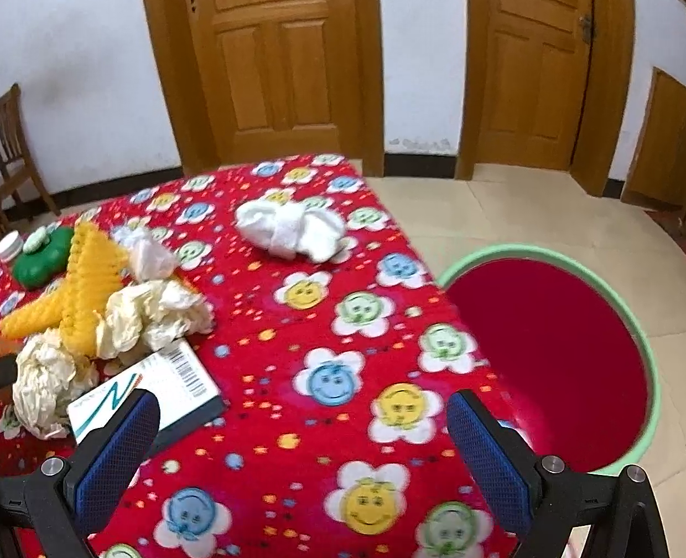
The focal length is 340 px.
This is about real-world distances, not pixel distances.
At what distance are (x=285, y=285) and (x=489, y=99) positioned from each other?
68.69 inches

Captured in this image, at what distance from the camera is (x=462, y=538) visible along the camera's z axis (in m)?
0.117

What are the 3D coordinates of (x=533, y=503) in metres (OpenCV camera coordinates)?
(0.044, 0.049, 0.055)

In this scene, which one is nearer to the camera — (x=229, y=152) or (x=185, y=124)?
(x=185, y=124)

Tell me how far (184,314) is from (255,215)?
0.297ft

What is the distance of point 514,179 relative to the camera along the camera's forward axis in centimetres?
159.6

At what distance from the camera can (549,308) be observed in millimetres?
334

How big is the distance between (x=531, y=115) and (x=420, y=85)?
75.2 cm

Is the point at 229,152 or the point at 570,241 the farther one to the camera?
the point at 229,152

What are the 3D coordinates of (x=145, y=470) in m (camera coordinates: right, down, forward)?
(-0.104, 0.103, 0.140)

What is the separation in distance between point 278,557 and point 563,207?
1.801m

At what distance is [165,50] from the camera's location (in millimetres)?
1099

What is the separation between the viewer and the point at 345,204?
0.325m

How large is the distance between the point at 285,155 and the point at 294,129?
0.508 ft

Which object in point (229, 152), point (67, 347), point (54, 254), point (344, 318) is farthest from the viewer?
point (229, 152)

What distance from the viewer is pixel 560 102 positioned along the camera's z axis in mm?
1442

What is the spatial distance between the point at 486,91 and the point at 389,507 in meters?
1.837

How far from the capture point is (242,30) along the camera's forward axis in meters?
1.242

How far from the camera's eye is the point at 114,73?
113.4cm

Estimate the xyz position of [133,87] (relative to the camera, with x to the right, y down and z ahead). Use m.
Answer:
(-0.953, -0.925, 1.205)

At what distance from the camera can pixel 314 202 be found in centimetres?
33.3

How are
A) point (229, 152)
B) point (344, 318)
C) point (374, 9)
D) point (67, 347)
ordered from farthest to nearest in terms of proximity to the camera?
point (229, 152) > point (374, 9) > point (344, 318) > point (67, 347)

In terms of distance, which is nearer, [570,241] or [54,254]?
[54,254]
